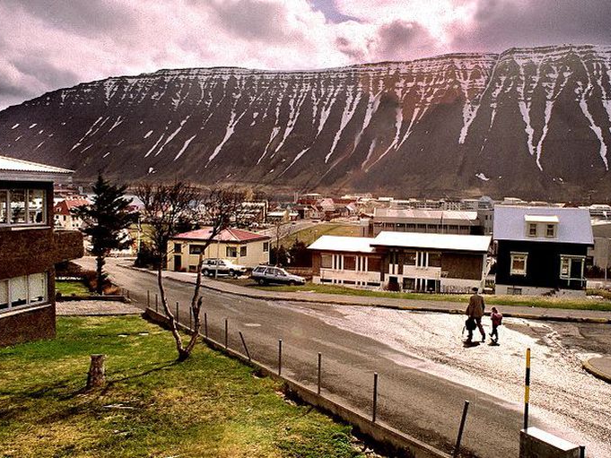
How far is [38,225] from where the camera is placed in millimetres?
20034

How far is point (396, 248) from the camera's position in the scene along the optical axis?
44.7 m

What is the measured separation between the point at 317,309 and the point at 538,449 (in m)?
21.4

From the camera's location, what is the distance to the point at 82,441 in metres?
11.0

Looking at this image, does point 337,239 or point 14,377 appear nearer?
point 14,377

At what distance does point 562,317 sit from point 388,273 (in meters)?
21.0

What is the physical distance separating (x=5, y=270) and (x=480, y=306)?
1810 cm

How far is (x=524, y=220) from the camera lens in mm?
40969

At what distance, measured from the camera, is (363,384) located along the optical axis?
48.7 feet

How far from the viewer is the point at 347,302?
3095 cm

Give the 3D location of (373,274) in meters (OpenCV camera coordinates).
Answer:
(6.18, 4.15, 46.11)

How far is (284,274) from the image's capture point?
42.1 m

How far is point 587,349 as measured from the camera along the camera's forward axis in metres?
19.4

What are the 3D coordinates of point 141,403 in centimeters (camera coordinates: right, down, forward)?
(-425, 453, 1317)

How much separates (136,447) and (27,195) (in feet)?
41.4

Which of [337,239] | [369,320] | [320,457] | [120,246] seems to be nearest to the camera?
[320,457]

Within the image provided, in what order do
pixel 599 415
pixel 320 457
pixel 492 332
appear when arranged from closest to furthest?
1. pixel 320 457
2. pixel 599 415
3. pixel 492 332

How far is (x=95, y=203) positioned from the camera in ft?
127

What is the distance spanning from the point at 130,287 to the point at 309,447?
1247 inches

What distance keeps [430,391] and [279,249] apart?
158 ft

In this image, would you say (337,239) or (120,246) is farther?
(337,239)

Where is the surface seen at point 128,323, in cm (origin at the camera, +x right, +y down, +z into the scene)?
(-847, 452, 2442)

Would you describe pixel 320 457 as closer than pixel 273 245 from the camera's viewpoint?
Yes
